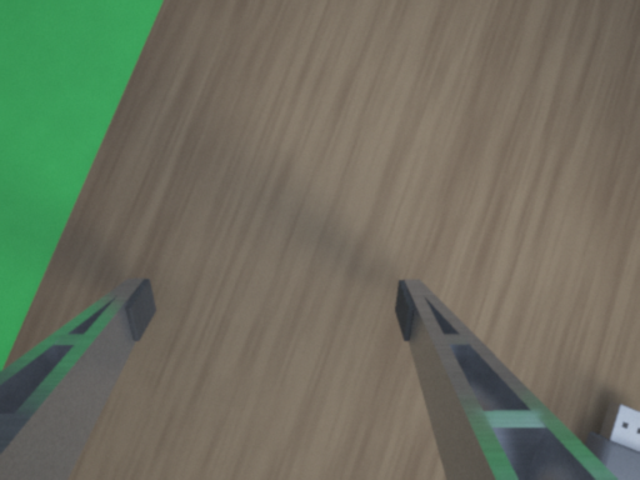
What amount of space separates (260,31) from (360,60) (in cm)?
3.5

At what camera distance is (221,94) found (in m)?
0.132

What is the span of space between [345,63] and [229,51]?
3.9 cm

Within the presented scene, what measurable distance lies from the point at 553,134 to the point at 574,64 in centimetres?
2.8

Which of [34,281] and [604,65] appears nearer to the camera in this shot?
[34,281]

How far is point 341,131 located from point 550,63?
8.0 centimetres

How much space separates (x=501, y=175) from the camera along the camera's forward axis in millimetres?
137

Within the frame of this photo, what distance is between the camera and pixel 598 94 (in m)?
0.142

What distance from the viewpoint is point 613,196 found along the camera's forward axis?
140mm

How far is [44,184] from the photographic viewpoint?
0.413 ft

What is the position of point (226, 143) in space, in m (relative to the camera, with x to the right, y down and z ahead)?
(-0.031, -0.032, 0.131)

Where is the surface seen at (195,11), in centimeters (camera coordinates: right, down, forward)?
(-4.2, -7.7, 13.4)

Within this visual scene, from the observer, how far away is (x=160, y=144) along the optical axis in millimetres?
129

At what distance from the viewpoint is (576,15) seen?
0.473 ft

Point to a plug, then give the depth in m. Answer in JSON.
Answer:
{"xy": [618, 441], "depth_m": 0.126}

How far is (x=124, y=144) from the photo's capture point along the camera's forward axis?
12.8 cm
